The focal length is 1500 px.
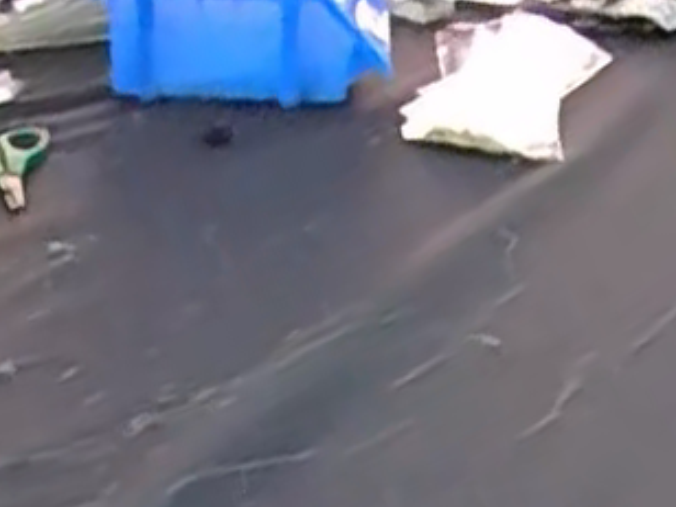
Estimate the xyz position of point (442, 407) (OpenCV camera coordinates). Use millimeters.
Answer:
(42, 64, 636)

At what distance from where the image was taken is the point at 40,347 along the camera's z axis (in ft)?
2.178

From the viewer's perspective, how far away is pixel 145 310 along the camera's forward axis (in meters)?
0.695

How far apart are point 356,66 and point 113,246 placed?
0.229m

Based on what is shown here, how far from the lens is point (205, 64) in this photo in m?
0.897

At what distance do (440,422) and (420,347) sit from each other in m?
0.051

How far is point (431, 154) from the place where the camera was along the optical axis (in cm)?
87.6

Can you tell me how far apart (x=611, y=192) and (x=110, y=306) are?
0.963 feet

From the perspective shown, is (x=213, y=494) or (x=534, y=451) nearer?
(x=213, y=494)

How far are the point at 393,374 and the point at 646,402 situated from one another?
4.12 inches

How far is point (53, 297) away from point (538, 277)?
0.233 m

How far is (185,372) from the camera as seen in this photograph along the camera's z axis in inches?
25.28

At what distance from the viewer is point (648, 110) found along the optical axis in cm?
95.3

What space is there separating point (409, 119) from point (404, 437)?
0.998 ft

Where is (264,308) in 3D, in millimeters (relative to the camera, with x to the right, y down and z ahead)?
(-34, 25, 689)

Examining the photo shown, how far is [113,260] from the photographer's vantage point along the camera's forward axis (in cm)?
74.5

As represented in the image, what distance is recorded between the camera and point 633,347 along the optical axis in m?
0.689

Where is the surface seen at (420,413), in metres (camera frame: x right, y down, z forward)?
(0.033, 0.066, 0.631)

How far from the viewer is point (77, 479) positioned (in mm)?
570
